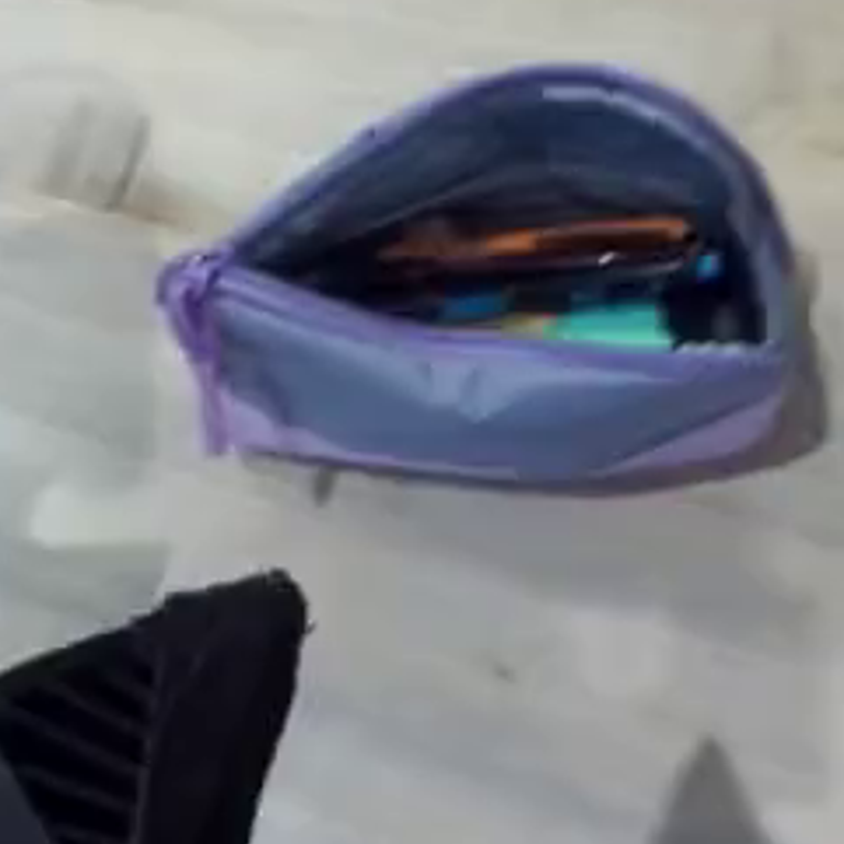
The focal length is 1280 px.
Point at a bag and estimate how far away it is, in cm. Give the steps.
Pixel: (341, 383)
Edges: (166, 274), (793, 274)
Size in pixels = 793 − 166 = 627 px
True size ≈ 19.3 cm
Distance = focal length × true size / size in pixels = 1280 × 19.3 / 627 = 39.4 cm
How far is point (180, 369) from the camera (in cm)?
49.8
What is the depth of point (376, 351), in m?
0.376
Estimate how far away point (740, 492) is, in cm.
42.9
